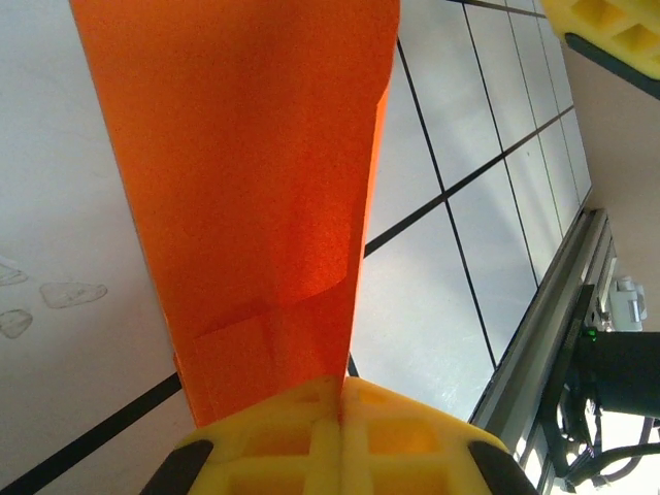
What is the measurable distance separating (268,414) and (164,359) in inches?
1.23

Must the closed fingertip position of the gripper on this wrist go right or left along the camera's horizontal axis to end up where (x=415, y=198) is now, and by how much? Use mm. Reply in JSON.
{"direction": "right", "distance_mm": 37}

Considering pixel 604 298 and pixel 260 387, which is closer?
pixel 260 387

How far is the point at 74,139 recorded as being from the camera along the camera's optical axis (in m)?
0.08

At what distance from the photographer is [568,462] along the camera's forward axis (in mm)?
271

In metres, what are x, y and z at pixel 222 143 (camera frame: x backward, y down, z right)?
(-0.103, -0.027, -0.027)

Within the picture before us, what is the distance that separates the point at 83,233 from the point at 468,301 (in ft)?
0.58

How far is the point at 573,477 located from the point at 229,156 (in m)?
0.30

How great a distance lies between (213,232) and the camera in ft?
0.33

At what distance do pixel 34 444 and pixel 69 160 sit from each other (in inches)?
2.10

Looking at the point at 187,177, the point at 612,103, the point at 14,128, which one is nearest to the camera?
the point at 14,128

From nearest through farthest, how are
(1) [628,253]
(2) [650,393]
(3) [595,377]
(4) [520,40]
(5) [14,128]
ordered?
(5) [14,128] < (2) [650,393] < (3) [595,377] < (4) [520,40] < (1) [628,253]

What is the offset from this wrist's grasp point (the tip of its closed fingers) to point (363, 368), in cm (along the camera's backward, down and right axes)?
(-4.6, 0.6, 1.1)

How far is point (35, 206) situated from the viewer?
0.248 feet

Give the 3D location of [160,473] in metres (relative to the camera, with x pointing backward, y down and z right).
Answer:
(-0.056, 0.031, -0.023)

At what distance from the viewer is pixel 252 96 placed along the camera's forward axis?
107 millimetres

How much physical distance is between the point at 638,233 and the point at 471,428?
619 mm

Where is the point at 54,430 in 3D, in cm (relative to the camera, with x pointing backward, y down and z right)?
(-7.4, 3.3, -5.0)

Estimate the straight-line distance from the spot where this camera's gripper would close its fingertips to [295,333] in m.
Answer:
0.02

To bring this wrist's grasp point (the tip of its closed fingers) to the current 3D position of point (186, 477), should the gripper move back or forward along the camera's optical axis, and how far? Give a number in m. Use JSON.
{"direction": "back", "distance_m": 0.038}

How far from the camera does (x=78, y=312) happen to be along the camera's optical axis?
0.259 ft

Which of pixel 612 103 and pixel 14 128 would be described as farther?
pixel 612 103

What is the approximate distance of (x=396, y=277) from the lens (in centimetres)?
16.1

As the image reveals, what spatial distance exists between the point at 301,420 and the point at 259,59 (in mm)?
89

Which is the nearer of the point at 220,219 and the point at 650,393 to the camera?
the point at 220,219

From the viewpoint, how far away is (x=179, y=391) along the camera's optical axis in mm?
92

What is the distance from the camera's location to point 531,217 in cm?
30.4
